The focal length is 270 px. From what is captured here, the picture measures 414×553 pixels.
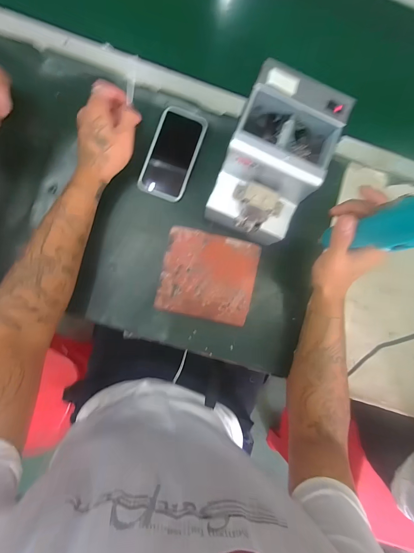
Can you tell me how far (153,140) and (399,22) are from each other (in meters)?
0.414

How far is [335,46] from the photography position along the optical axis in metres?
0.475

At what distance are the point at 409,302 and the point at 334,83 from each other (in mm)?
429

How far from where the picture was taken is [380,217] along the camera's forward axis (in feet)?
0.927

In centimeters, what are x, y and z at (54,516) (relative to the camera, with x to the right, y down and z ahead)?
(-12.5, 19.6, 22.0)

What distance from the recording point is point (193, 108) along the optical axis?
455 millimetres

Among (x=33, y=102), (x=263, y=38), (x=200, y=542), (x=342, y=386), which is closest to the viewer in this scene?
(x=200, y=542)

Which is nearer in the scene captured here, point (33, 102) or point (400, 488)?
point (33, 102)

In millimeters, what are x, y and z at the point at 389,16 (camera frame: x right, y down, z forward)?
(281, -400, 413)

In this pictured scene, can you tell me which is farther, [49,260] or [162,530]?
[49,260]

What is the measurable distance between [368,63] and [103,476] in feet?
2.299

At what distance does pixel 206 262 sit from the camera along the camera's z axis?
0.415m

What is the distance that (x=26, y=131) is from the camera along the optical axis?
43.9 cm

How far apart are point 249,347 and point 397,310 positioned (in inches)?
12.27

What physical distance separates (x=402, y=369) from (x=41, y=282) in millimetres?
606

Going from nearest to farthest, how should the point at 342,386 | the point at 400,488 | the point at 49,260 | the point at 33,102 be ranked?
the point at 49,260, the point at 342,386, the point at 33,102, the point at 400,488

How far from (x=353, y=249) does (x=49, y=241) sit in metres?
0.382

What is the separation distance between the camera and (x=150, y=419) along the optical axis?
0.445 m

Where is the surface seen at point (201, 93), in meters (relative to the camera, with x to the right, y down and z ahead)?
(-0.009, -0.323, 0.473)

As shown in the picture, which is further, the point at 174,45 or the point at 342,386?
the point at 174,45

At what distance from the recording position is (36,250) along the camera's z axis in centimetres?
34.7

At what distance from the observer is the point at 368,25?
0.436 m

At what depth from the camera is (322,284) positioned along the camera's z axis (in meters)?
0.361
